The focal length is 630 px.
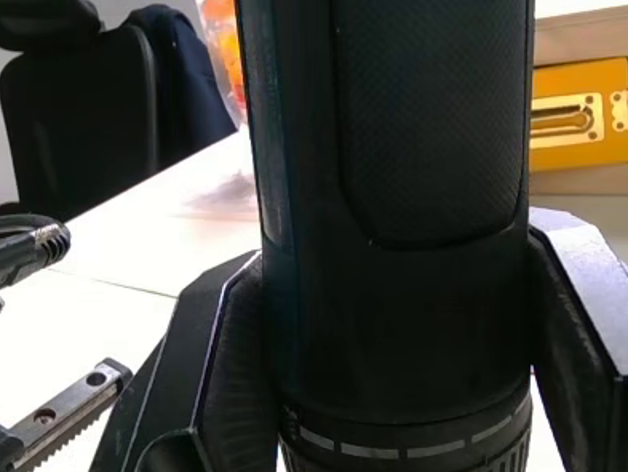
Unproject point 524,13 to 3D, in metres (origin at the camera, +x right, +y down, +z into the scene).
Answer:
(0.023, -0.024, 0.068)

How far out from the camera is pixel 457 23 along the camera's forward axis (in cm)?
6.5

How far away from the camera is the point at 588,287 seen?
68mm

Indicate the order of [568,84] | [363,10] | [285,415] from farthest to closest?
[568,84]
[285,415]
[363,10]

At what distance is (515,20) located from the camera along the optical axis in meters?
0.067

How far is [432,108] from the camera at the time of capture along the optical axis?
2.64 inches

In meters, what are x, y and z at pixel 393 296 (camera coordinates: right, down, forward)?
(0.009, 0.007, 0.074)

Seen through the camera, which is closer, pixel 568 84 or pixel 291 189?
pixel 291 189

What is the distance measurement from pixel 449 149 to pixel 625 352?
0.090 feet

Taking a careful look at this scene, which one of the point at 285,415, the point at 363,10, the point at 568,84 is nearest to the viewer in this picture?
the point at 363,10

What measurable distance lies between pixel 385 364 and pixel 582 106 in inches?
14.38

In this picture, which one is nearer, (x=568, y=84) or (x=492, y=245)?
(x=492, y=245)

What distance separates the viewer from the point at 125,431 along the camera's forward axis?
0.064 m

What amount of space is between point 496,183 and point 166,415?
0.143 ft

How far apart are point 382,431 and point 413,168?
3.4 cm

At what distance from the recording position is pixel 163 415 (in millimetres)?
63

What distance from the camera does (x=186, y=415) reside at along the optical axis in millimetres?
63

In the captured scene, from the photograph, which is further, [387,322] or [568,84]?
[568,84]

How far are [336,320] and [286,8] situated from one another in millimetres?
36

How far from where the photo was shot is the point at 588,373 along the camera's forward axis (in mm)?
62

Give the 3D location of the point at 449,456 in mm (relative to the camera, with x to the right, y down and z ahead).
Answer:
(18, 29, 81)

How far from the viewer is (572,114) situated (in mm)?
393

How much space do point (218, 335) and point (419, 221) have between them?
27mm
